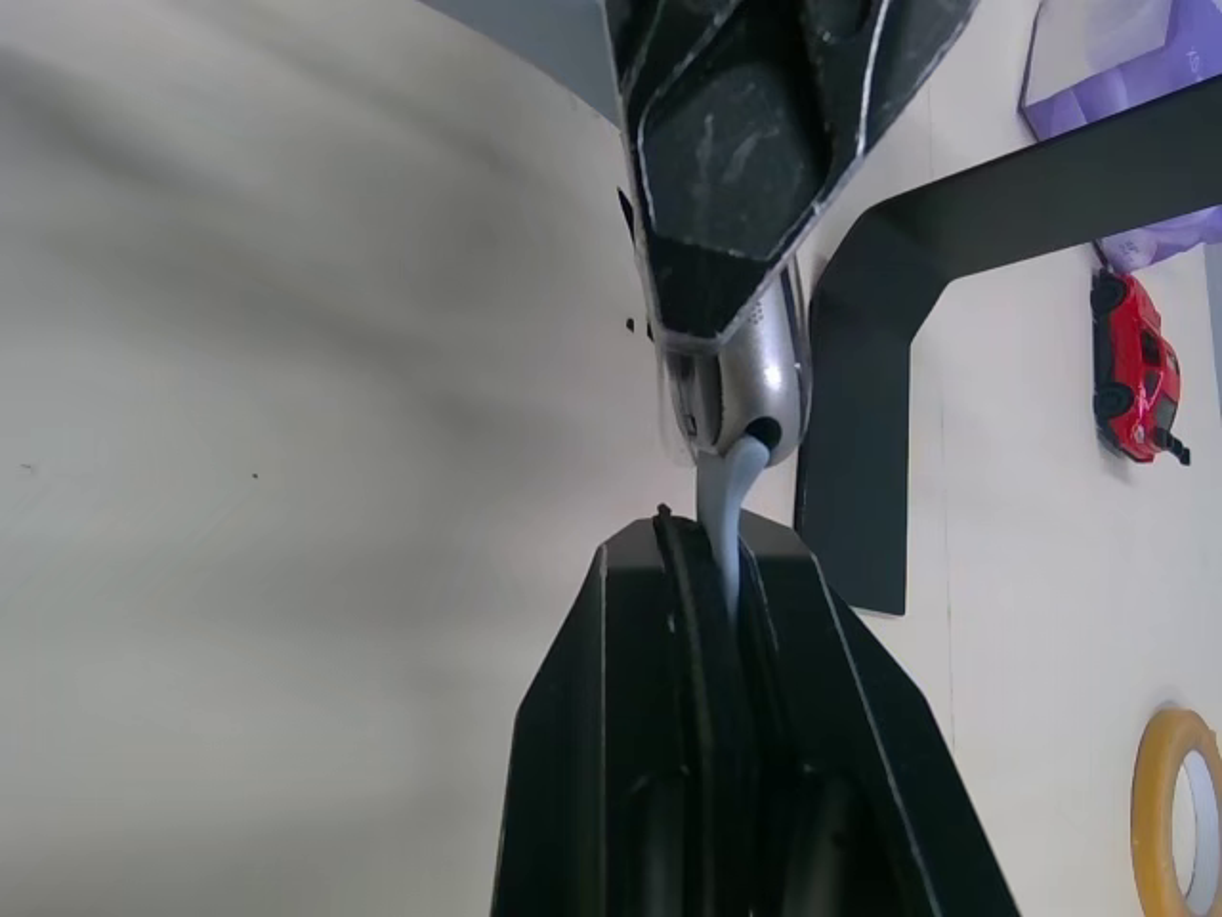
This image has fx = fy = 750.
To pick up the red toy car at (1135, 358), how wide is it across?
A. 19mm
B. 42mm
B
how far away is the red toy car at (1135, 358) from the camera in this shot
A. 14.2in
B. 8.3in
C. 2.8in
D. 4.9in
A
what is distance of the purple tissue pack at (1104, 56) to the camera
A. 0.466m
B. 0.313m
B
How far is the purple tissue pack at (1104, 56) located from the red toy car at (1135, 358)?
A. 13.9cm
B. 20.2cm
A
